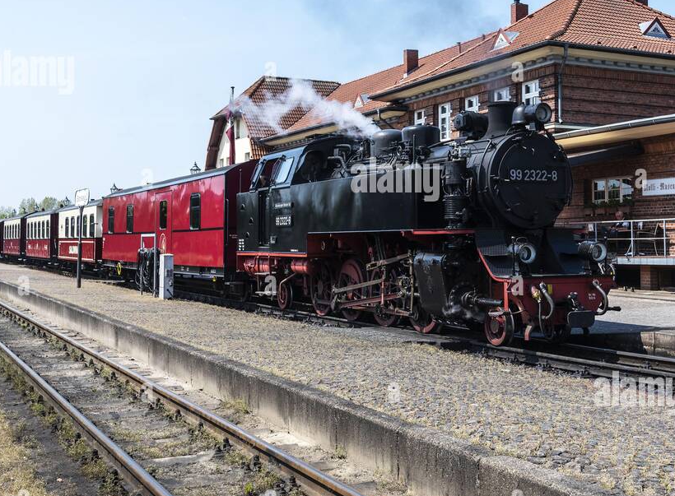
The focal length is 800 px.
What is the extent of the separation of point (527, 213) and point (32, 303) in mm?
13691

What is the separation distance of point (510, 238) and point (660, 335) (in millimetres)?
2274

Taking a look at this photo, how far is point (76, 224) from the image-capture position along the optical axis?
102ft

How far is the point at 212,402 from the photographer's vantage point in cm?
809

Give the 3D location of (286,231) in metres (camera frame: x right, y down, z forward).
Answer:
(-0.94, -0.31, 14.93)

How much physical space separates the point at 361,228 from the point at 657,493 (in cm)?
813

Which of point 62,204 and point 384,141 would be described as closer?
point 384,141

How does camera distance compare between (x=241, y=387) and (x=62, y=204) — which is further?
(x=62, y=204)

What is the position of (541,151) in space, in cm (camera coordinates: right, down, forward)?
(279, -132, 1079)

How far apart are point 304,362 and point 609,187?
13.8m

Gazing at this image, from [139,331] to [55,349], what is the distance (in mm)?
2032

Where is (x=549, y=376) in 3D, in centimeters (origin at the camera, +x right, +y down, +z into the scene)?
(226, 137, 846)

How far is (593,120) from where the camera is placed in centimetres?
2317

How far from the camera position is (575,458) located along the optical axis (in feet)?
17.0

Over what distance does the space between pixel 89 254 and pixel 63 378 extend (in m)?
19.9

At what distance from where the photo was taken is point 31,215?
135 ft

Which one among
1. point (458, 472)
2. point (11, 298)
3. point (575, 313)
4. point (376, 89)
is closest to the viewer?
point (458, 472)

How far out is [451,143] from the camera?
11.7 metres

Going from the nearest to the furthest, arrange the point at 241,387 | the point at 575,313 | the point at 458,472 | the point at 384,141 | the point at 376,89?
the point at 458,472 < the point at 241,387 < the point at 575,313 < the point at 384,141 < the point at 376,89

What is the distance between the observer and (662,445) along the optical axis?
18.1ft

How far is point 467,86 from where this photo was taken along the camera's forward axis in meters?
26.0

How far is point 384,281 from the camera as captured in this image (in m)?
12.4
